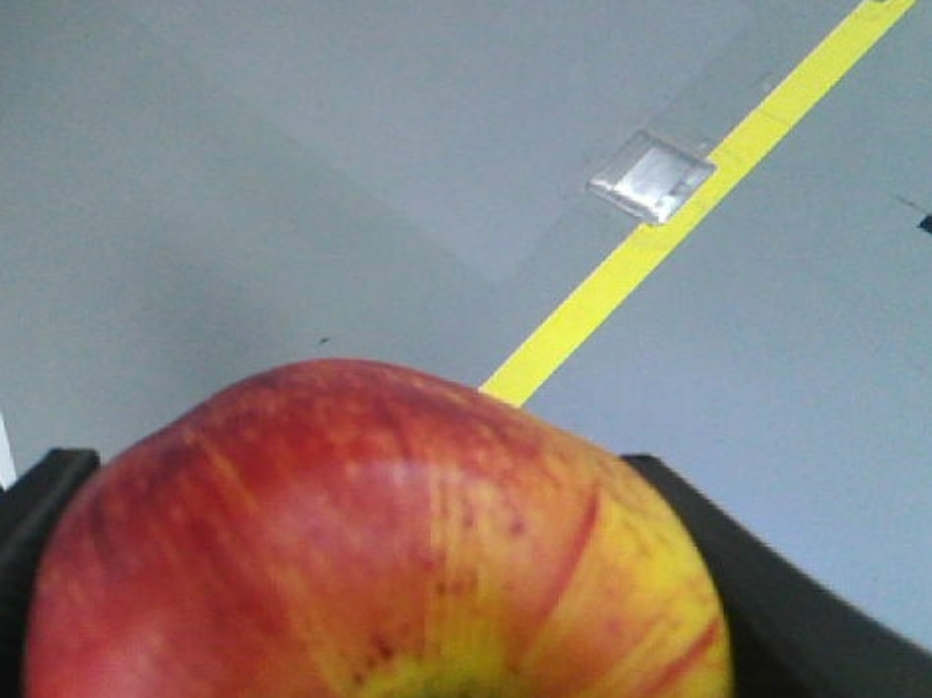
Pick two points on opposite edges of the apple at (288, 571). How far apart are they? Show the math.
Physical size ≈ 6.4 cm
Opposite edges: (38, 571), (704, 571)
Apparent size = 704 − 38 = 666 px
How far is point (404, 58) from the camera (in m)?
1.551
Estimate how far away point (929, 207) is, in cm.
114.3
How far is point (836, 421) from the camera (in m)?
1.046
